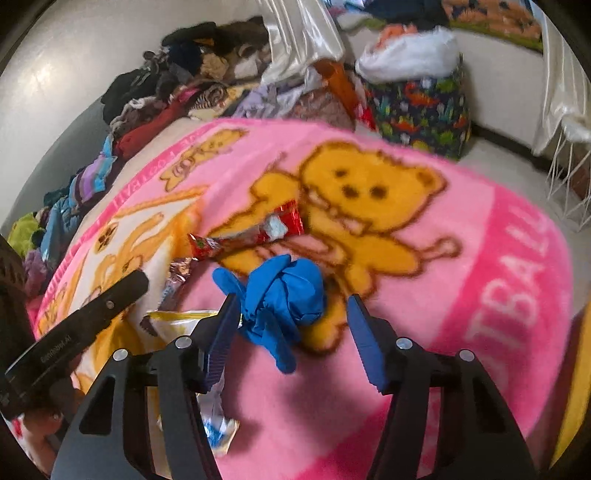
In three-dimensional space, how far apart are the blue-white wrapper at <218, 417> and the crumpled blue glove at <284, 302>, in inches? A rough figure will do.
3

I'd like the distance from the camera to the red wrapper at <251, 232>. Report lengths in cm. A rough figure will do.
20

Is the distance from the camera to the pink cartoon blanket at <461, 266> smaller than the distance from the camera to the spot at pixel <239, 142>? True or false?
true

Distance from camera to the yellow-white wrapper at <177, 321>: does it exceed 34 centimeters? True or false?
false

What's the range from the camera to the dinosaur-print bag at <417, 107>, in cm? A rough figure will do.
71

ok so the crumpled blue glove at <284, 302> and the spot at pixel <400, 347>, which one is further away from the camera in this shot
crumpled blue glove at <284, 302>

